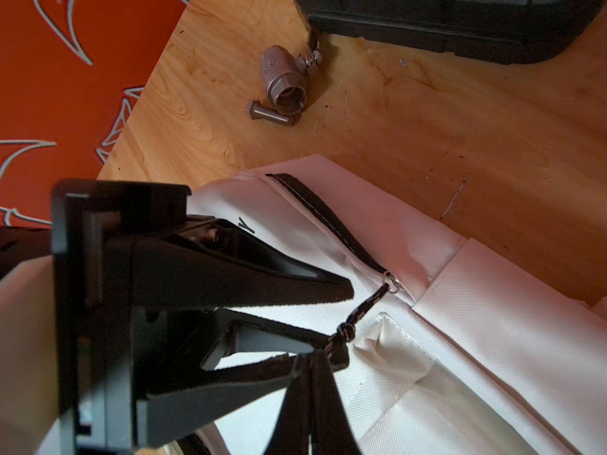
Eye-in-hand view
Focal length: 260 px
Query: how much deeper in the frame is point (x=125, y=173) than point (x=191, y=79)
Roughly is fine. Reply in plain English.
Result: Roughly 0.07m farther from the camera.
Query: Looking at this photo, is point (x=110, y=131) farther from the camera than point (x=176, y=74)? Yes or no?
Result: yes
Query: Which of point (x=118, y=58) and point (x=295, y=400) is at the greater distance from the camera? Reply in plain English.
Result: I'd go with point (x=118, y=58).
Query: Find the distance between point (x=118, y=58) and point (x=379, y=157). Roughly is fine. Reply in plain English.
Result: Close to 0.54m.
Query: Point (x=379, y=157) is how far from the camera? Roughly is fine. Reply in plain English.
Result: About 0.24m from the camera.
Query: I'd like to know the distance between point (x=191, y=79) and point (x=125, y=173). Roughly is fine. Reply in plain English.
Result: Straight line: 0.21m.
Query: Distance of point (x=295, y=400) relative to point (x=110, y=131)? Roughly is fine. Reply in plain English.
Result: 0.67m
